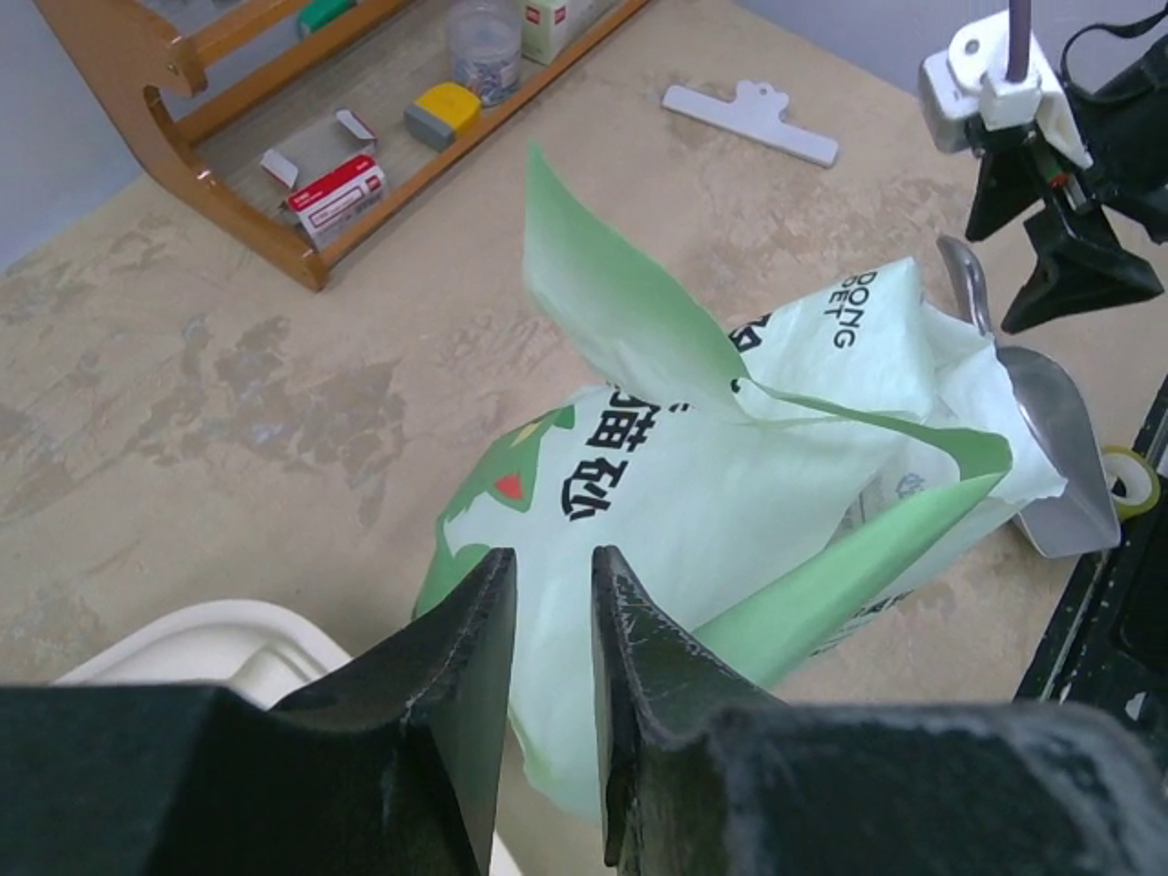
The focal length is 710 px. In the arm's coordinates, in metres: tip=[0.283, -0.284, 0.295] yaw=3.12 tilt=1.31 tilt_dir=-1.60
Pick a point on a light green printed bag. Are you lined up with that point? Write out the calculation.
Light green printed bag: at (776, 511)
Where the gripper would land if lowered straight down: (557, 641)
Gap right in the image ≈ 0.066 m
Gap up in the image ≈ 0.034 m
Image right, in the arm's axes = (cos(yaw), sin(yaw)) = (cos(3.12), sin(3.12)) = (-1.000, 0.022)
Image up, in the arm's axes = (-sin(yaw), cos(yaw)) = (-0.022, -1.000)
Move = gap right × image right + gap up × image up = 0.066 × (-1.000, 0.022) + 0.034 × (-0.022, -1.000) = (-0.067, -0.033) m
Goal = tip + move = (0.283, -0.284) + (-0.067, -0.033) = (0.216, -0.317) m
Distance to move = √((-0.067)² + (-0.033)²) = 0.075 m
Lined up (within 0.02 m)? 0.075 ≥ 0.02, so no
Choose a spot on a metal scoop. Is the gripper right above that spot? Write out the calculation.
Metal scoop: at (1072, 524)
Where the gripper would land if lowered straight down: (557, 641)
Gap right in the image ≈ 0.328 m
Gap up in the image ≈ 0.112 m
Image right, in the arm's axes = (cos(yaw), sin(yaw)) = (cos(3.12), sin(3.12)) = (-1.000, 0.022)
Image up, in the arm's axes = (-sin(yaw), cos(yaw)) = (-0.022, -1.000)
Move = gap right × image right + gap up × image up = 0.328 × (-1.000, 0.022) + 0.112 × (-0.022, -1.000) = (-0.330, -0.105) m
Goal = tip + move = (0.283, -0.284) + (-0.330, -0.105) = (-0.047, -0.389) m
Distance to move = √((-0.330)² + (-0.105)²) = 0.346 m
Lined up (within 0.02 m)? 0.346 ≥ 0.02, so no
